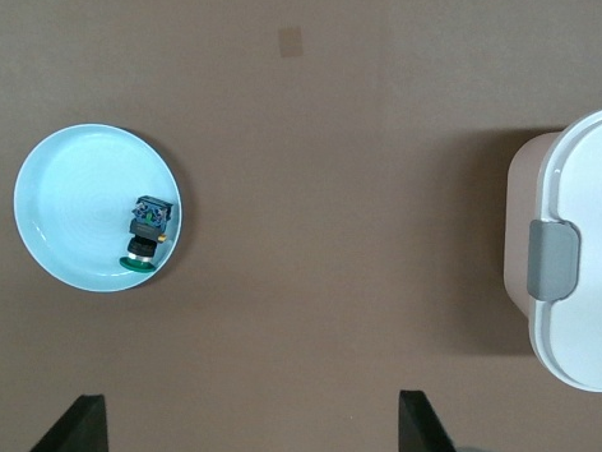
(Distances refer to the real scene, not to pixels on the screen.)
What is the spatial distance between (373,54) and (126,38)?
260mm

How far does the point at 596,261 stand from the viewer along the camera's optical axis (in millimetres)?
398

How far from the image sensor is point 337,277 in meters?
0.561

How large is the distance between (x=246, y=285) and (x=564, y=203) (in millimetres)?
331

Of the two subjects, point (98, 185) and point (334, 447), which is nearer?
point (98, 185)

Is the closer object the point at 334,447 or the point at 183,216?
the point at 183,216

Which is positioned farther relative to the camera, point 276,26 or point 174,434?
point 174,434

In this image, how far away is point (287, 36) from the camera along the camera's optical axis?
51.0 cm

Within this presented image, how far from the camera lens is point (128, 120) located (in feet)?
1.734

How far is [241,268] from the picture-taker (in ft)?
1.837

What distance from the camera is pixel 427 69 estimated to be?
0.516 meters

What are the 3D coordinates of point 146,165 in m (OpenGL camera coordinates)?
(-0.169, 0.066, -0.533)

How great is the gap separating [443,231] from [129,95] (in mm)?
373

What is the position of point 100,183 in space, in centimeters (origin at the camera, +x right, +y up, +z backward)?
(-22.3, 4.7, -54.0)

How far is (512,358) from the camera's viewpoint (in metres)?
0.578

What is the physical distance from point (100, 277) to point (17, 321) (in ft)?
0.401

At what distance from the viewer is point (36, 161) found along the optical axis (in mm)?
527
